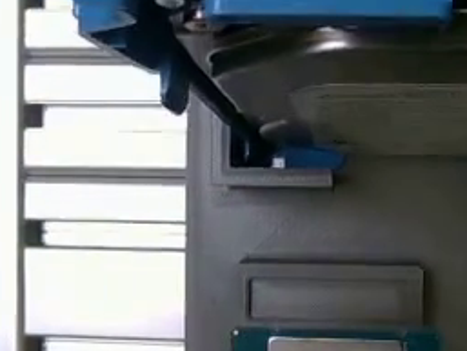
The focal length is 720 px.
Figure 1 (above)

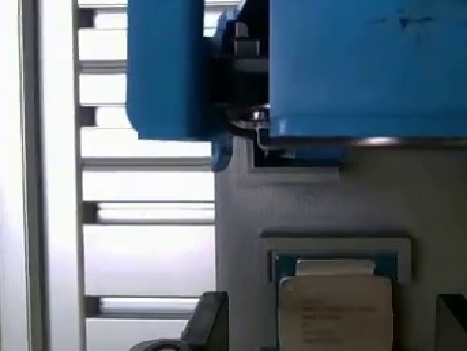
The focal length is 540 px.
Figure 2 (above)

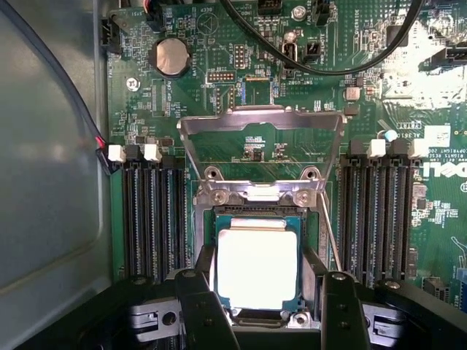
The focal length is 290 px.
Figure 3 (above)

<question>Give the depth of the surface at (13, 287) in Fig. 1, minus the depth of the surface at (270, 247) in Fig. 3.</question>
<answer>10.2 centimeters</answer>
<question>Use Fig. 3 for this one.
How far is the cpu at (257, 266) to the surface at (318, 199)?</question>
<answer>about 5.1 centimeters</answer>
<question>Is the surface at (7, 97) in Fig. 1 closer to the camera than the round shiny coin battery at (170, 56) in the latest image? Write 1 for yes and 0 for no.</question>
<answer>0</answer>
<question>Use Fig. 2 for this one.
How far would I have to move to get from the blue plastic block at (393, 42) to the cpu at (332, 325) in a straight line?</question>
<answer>about 15.9 centimeters</answer>
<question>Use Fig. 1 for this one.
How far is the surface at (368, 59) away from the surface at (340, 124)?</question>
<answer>about 6.4 centimeters</answer>
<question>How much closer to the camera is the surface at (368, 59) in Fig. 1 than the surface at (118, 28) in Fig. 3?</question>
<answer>8.0 centimeters</answer>
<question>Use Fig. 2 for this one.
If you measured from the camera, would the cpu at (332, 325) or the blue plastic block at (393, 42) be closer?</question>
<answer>the blue plastic block</answer>
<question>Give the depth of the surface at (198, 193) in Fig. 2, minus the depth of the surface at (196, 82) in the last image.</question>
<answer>5.3 centimeters</answer>
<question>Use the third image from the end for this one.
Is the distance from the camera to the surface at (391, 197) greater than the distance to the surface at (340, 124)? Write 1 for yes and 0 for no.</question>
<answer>1</answer>
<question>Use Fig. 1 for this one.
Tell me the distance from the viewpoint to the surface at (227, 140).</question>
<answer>about 19.0 centimeters</answer>
